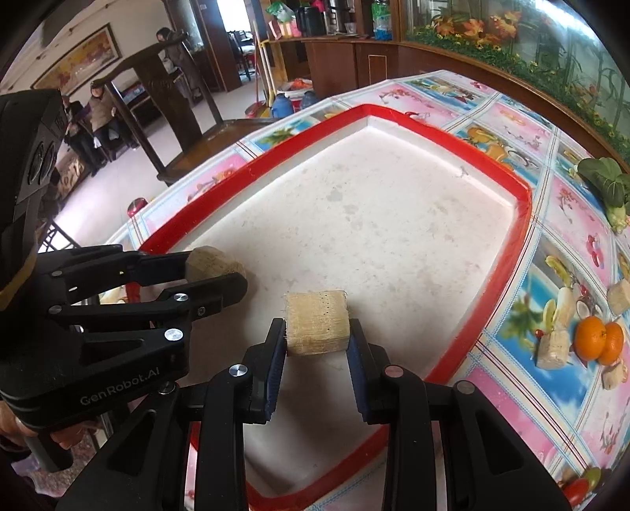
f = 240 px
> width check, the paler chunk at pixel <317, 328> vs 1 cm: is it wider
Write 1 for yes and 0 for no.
1
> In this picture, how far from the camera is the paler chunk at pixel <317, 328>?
10.3 cm from the camera.
